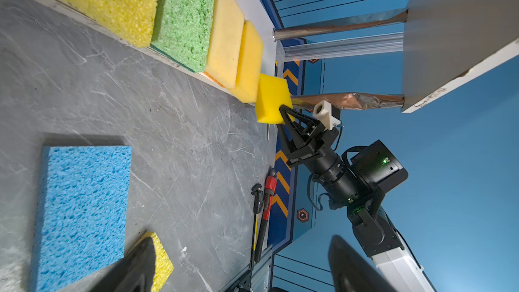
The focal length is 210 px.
Would a block dropped immediately to the image-left of the small yellow sponge at <274, 91> crowd the space between the small yellow sponge at <274, 91> and the blue sponge at <85, 174>?
yes
If a sensor reports each object's distance from the lens in meters, which reading would be lower, the small yellow sponge at <274, 91> or the blue sponge at <85, 174>?
the blue sponge
Does nudging the blue sponge at <85, 174> on its left side, as the camera sees it, move it farther or closer, relative to the small yellow sponge at <274, 91>?
closer
